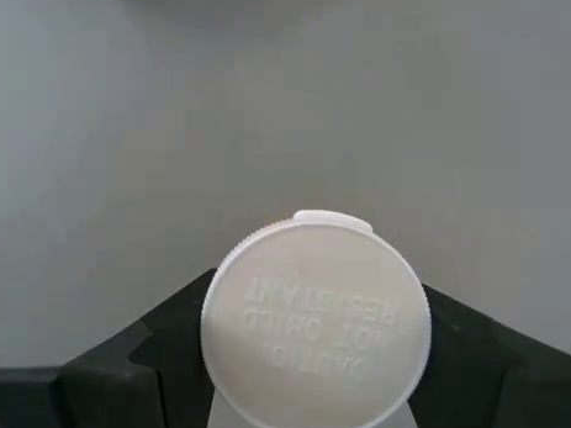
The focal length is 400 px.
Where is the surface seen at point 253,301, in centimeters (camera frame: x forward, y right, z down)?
(7.5, -0.6, 1.6)

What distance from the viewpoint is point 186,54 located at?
0.151m

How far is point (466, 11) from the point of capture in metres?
0.165

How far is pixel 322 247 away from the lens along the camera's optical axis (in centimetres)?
7.5

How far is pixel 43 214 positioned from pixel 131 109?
50mm

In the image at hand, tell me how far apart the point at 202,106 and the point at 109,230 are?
5.8 centimetres

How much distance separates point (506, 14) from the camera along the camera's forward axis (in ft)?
0.549

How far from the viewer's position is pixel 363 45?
0.523 feet

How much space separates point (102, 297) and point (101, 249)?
18mm

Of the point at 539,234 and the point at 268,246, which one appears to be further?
the point at 539,234

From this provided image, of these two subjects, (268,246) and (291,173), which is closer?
(268,246)

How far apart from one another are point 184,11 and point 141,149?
2.20 inches

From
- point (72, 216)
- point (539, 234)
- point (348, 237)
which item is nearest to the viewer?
point (348, 237)

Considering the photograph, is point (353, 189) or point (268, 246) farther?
point (353, 189)

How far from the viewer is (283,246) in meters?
0.075

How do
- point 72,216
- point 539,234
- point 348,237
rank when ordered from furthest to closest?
1. point 539,234
2. point 72,216
3. point 348,237

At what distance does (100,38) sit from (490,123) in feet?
0.512

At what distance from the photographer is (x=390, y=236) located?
6.19 inches

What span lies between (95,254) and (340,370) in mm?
106

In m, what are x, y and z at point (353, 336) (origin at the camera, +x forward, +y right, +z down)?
(0.075, 0.013, 0.023)

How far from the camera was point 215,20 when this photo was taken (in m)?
0.152

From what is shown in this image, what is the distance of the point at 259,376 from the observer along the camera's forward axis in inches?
2.95

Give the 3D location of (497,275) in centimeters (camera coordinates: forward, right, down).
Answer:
(16.2, 8.4, 2.5)
